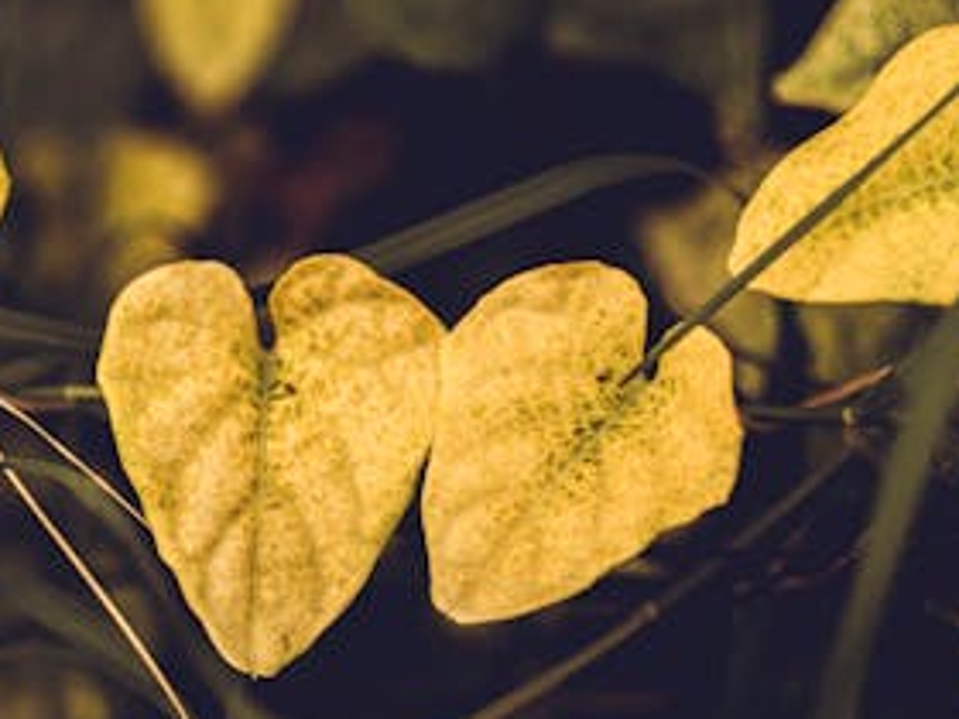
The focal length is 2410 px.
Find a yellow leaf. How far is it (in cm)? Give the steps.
Location: (272, 439)
Edge pixels: (268, 672), (289, 268)
Apparent size = sqrt((289 - 268)^2 + (672 - 268)^2) = 405 px
Physical size ≈ 5.3 cm
Distance from the camera = focal length * physical size / apparent size = 2410 * 5.3 / 405 = 31.5 cm
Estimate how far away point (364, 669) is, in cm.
39.9
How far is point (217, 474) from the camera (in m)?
0.314
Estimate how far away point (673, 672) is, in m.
0.391
